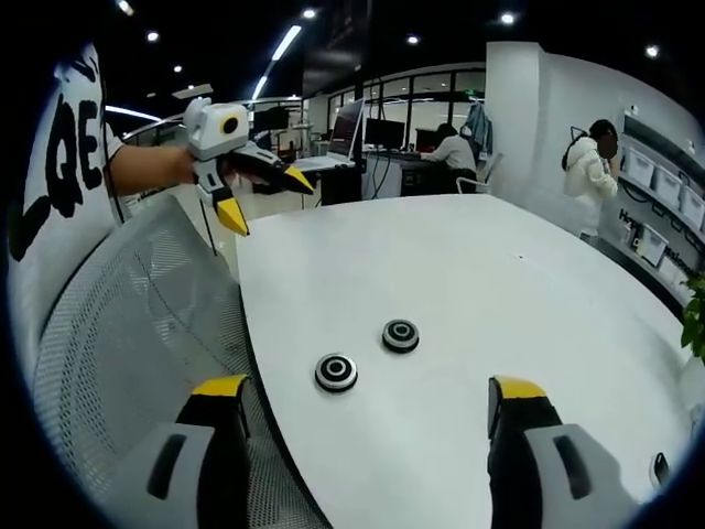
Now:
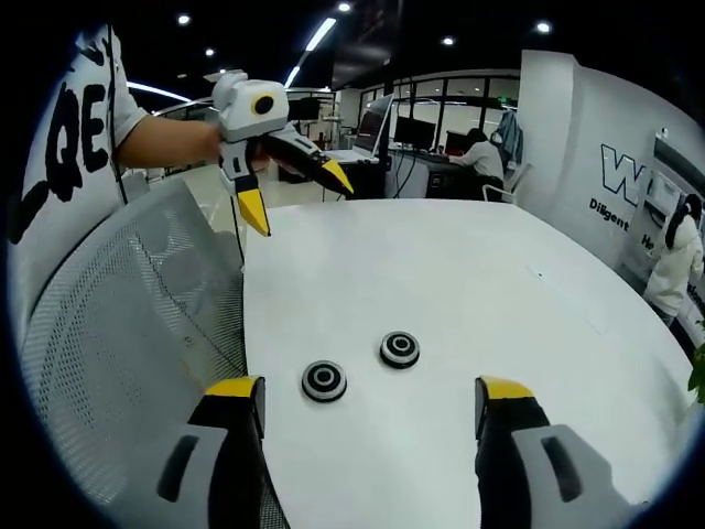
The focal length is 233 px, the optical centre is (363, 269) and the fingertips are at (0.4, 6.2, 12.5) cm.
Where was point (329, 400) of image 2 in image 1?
[343, 390]
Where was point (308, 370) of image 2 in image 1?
[321, 363]
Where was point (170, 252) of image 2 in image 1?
[170, 268]
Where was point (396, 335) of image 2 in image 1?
[395, 323]
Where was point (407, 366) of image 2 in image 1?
[409, 350]
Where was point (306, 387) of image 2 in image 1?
[320, 379]
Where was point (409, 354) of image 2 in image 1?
[409, 339]
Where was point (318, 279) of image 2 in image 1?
[312, 280]
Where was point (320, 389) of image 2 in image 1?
[333, 379]
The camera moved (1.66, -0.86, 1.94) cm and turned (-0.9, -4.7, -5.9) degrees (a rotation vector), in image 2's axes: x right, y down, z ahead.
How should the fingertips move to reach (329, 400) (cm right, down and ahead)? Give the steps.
Match in image 1: (343, 390)
Lens distortion: noticeable, but triangulation still works here
Corrected for the turn = (343, 390) rotated by (0.9, 4.7, 5.9) degrees = (350, 383)
Disparity in x = 350 − 329 = 21 px
Pixels from centre = 350 − 363 = -13 px
Depth = (focal length × move right − pixels from centre × move ahead) / disparity = (233 × 1.66 − (-13) × 1.94) / 21 = (386.78 − (-25.22)) / 21 = 412 / 21 = 19.6 cm
Right of the camera ≈ -3.2 cm
Down from the camera ≈ 12.5 cm
Offset = (right, down, depth) − fingertips = (-3.2, 12.5, 19.6) − (0.4, 6.2, 12.5) = (-3.6, 6.3, 7.1) cm
Is that point where the fingertips would close? no
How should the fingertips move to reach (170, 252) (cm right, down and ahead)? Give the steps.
Match in image 1: (170, 268)
Lens distortion: too large to triangulate
Depth ≈ 20.6 cm
Right of the camera ≈ -22.9 cm
Down from the camera ≈ -2.0 cm
Offset = (right, down, depth) − fingertips = (-22.9, -2.0, 20.6) − (0.4, 6.2, 12.5) = (-23.3, -8.2, 8.1) cm
Is that point where the fingertips would close? no
